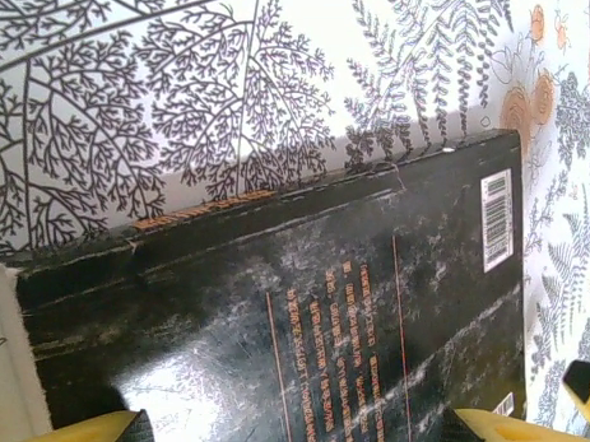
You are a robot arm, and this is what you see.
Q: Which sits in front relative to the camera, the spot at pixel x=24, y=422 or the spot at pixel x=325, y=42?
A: The spot at pixel x=24, y=422
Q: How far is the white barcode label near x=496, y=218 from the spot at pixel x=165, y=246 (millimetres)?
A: 155 mm
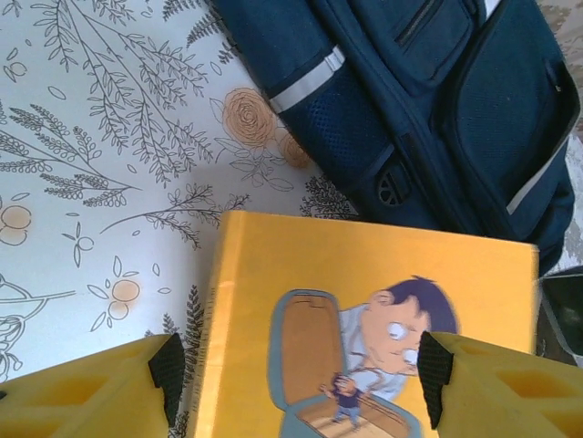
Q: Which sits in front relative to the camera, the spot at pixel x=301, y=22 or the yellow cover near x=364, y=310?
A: The yellow cover near x=364, y=310
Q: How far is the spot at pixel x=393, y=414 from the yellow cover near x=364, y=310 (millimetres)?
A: 43 mm
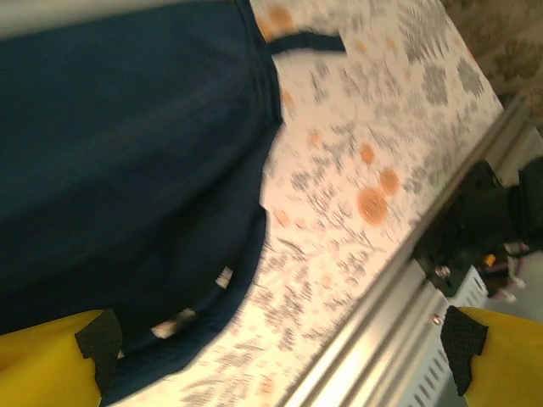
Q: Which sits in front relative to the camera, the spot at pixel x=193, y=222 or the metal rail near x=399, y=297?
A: The spot at pixel x=193, y=222
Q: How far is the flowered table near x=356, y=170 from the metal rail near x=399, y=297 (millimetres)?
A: 134 mm
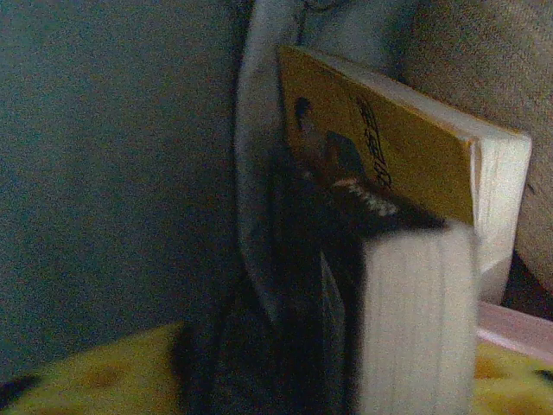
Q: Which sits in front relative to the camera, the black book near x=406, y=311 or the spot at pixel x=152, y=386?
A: The black book near x=406, y=311
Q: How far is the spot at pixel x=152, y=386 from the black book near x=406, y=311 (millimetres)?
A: 54 mm
